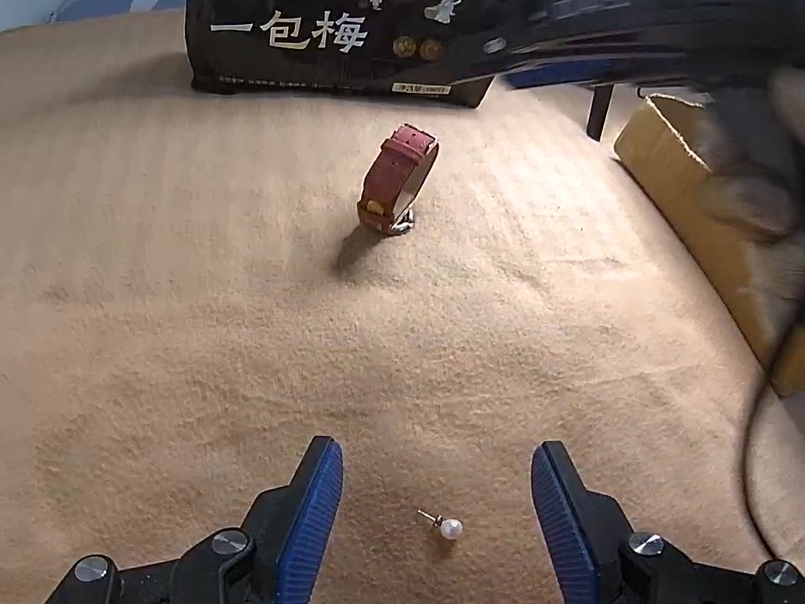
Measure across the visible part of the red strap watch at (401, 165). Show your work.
True size ≈ 5.9 cm
Edge pixels: (377, 232), (415, 127)
Size in the image = √((415 − 377)² + (232 − 127)²) = 112 px
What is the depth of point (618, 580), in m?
0.07
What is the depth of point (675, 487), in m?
0.21
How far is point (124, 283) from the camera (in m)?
0.20
